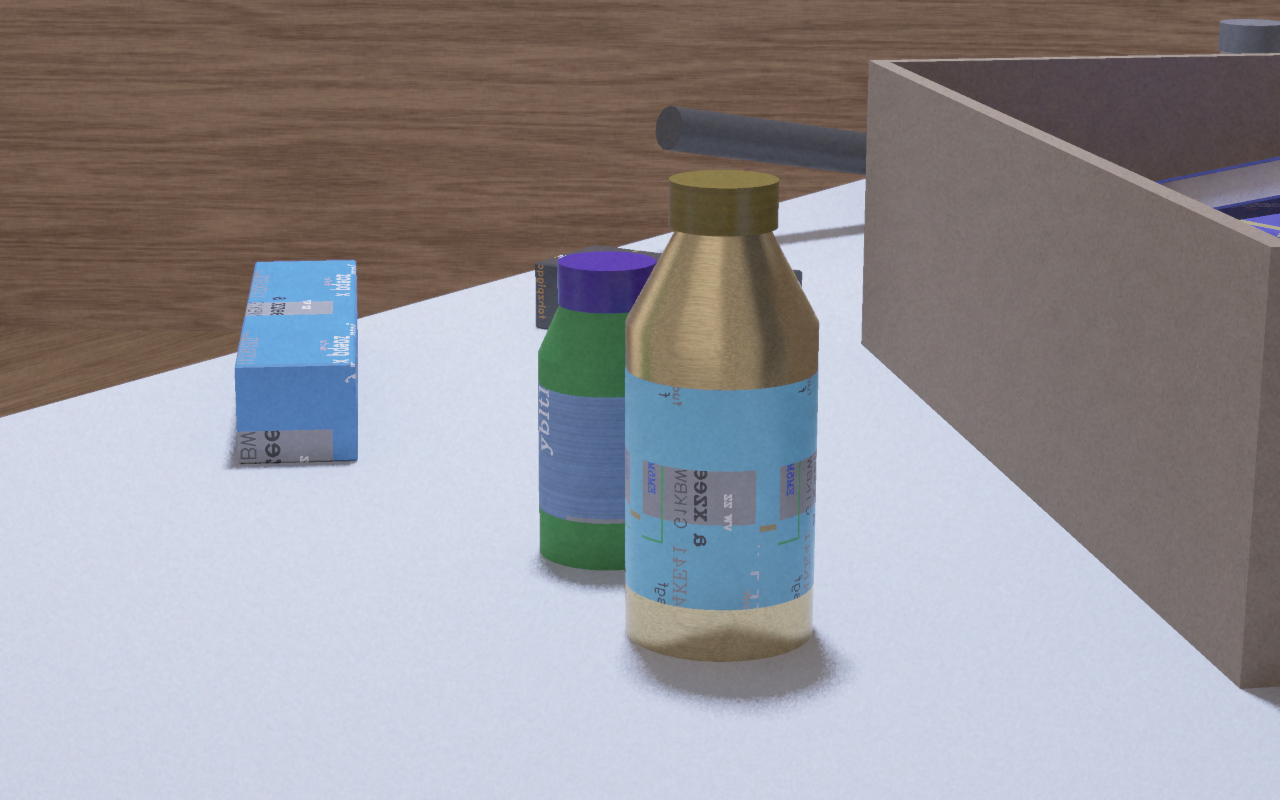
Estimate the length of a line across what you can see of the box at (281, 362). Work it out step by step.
Real size ~ 4.2 cm
Endpoints: (235, 362), (357, 362)
Size in pixels = 357 - 235 = 122 px
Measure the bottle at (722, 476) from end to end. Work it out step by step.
Real size ~ 13.4 cm
Endpoints: (722, 170), (722, 661)
Size in pixels = 661 - 170 = 491 px
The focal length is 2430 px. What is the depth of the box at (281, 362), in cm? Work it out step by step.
Distance = focal length * real size / size in pixels = 2430 * 4.2 / 122 = 83.7 cm
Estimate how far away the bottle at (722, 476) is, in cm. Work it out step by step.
Distance = focal length * real size / size in pixels = 2430 * 13.4 / 491 = 66.3 cm
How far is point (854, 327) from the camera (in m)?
1.060
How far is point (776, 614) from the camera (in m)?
0.668
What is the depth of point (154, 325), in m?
4.654
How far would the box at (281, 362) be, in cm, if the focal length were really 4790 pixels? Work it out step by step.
Distance = focal length * real size / size in pixels = 4790 * 4.2 / 122 = 164.9 cm
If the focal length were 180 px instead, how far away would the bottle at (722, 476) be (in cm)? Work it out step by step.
Distance = focal length * real size / size in pixels = 180 * 13.4 / 491 = 4.9 cm
